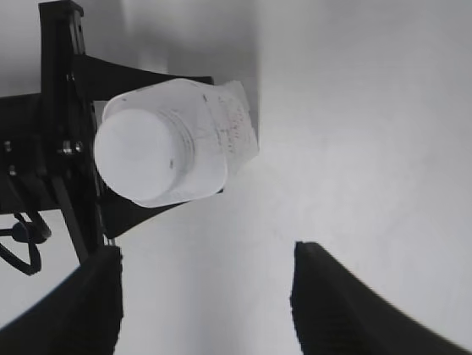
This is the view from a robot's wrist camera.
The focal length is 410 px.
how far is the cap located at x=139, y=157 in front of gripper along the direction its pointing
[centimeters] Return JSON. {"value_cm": 5.9}
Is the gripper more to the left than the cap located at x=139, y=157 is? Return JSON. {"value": false}
